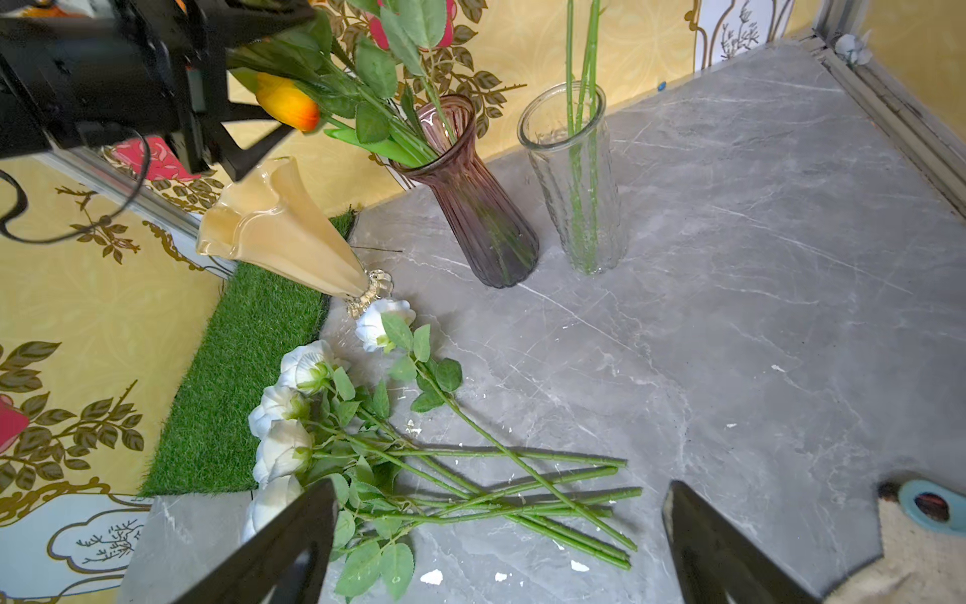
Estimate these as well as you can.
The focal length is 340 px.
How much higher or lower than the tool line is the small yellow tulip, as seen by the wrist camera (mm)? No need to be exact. up: 98 millimetres
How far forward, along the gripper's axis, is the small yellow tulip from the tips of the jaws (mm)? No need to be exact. 219 millimetres
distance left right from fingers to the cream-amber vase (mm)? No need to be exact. left: 251 millimetres
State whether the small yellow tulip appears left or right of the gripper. left
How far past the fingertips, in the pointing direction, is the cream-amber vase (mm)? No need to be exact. 318 millimetres
